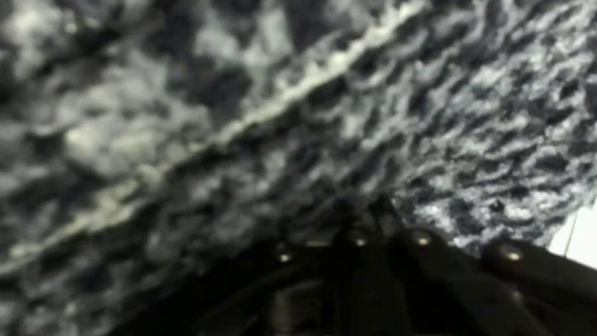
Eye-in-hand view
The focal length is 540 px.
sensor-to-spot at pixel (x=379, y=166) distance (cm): 12.1
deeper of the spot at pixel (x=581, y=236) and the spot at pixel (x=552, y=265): spot at pixel (x=581, y=236)
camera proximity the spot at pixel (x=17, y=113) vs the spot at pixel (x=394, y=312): spot at pixel (x=17, y=113)
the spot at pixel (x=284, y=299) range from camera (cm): 11.9
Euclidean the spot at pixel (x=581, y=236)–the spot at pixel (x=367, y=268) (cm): 36.1
